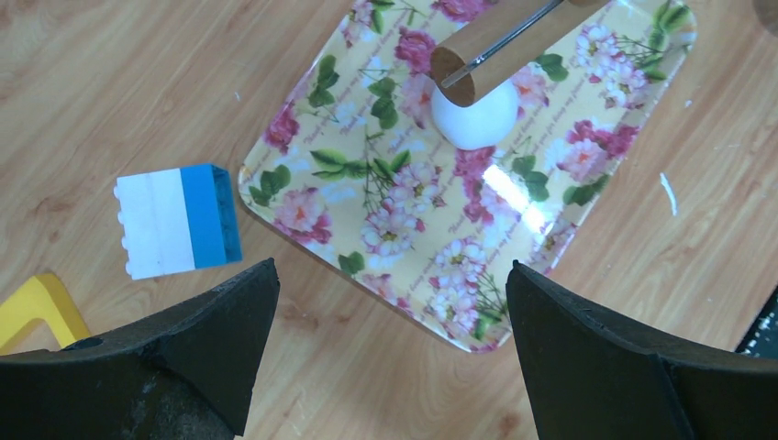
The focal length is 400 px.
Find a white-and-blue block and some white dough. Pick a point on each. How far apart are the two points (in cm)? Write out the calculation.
White-and-blue block: at (176, 205), depth ≈ 24.2 cm
White dough: at (476, 126), depth ≈ 25.4 cm
Gap in the image plane ≈ 19.3 cm
Depth gap = 25.4 - 24.2 = 1.2 cm
Distance = √(gap in the image plane² + depth gap²) = √(19.3² + 1.2²) = 19.3 cm
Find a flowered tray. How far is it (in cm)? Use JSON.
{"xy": [419, 213], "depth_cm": 28.1}
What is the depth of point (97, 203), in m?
0.269
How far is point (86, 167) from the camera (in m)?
0.269
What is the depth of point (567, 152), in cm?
29.0
